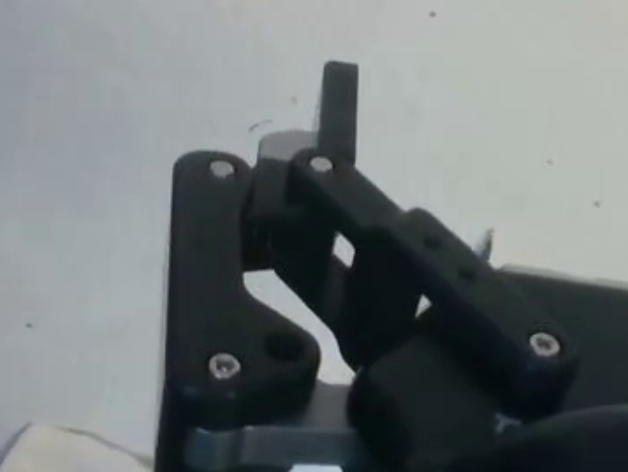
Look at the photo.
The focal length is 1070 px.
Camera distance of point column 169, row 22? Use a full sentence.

Point column 169, row 22 lies at roughly 52.5 centimetres from the camera.

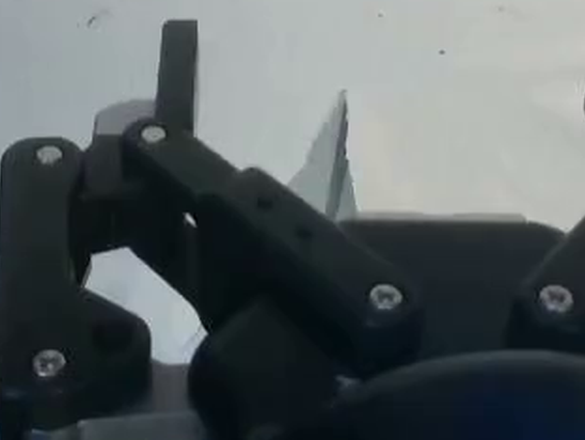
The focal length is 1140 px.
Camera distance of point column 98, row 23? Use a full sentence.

Point column 98, row 23 lies at roughly 64.9 centimetres from the camera.

